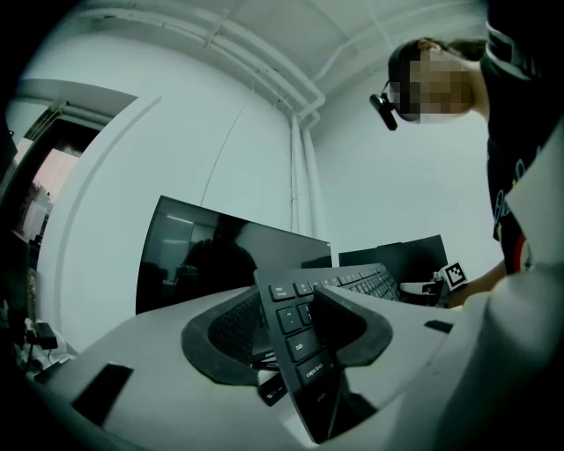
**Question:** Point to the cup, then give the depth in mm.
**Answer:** I don't see the cup anywhere in the frame.

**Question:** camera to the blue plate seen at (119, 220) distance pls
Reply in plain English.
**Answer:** There isn't a blue plate in this view.

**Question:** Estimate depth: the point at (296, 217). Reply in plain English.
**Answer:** Somewhere near 789 mm.

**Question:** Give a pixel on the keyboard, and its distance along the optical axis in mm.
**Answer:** (295, 348), 69 mm

